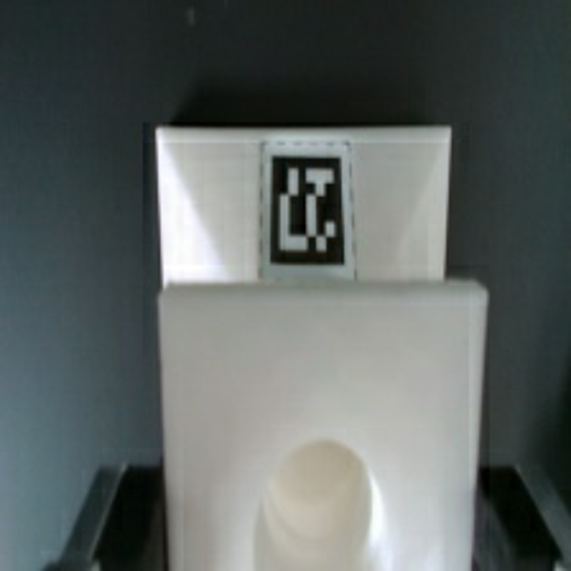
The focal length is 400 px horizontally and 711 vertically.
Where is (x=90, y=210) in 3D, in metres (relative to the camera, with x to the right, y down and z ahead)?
(-0.064, -0.013, 0.129)

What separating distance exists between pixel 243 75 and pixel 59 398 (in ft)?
0.284

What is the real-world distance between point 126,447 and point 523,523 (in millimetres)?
119

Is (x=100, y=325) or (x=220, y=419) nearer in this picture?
(x=220, y=419)

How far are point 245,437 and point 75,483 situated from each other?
0.328 ft

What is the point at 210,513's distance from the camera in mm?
72

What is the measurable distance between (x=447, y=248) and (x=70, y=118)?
0.123 m

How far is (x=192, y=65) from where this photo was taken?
125 millimetres

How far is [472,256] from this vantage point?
0.134 metres

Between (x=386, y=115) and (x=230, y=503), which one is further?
(x=386, y=115)

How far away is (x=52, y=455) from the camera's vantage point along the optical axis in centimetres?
13.8

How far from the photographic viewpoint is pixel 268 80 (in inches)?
4.96

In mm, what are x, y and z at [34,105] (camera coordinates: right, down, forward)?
(-79, -31, 125)

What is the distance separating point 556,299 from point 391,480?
9.9 centimetres

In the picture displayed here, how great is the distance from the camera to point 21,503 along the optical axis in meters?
0.140

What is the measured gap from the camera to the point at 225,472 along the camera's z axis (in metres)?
0.071

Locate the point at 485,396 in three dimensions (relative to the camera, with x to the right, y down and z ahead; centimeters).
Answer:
(6.8, 2.2, 14.0)

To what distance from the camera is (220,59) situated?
4.92 inches

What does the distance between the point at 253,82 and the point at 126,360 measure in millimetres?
67

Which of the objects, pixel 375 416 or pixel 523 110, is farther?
pixel 523 110

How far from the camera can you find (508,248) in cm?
13.4
